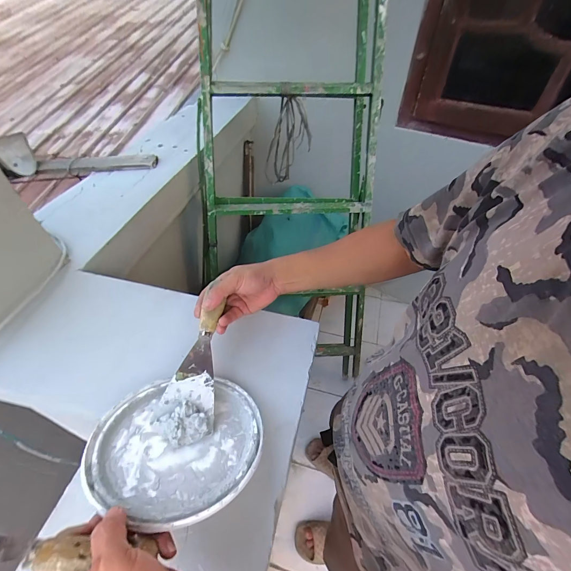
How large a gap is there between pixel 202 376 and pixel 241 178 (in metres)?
1.18

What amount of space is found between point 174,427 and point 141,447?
3.8cm

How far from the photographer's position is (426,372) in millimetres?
249

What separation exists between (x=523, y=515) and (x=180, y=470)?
0.897 feet

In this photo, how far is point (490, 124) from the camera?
1067mm

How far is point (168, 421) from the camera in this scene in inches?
12.91

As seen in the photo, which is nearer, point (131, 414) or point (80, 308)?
point (131, 414)

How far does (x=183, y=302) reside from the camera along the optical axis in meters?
0.51

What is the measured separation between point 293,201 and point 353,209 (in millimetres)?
186

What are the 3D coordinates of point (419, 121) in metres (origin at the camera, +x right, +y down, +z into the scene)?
(0.498, -0.612, 1.135)

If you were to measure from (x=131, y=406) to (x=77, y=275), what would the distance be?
298 millimetres

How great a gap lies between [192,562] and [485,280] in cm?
36.0

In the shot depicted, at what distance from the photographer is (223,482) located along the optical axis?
28.7 cm

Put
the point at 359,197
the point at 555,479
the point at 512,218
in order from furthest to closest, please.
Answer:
the point at 359,197
the point at 512,218
the point at 555,479

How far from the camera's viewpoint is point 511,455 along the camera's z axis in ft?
0.53

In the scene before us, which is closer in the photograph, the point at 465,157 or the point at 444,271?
the point at 444,271

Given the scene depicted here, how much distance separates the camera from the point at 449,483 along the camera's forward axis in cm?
20.1

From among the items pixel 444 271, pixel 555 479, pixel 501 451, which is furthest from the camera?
pixel 444 271

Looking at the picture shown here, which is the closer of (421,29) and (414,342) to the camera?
(414,342)

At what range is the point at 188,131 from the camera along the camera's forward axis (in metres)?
1.04

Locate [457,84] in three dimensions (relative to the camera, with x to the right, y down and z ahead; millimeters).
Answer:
(603, -705, 1071)

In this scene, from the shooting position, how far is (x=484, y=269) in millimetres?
219

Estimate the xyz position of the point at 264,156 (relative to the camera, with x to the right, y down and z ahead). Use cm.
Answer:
(-9.8, -58.9, 137.8)
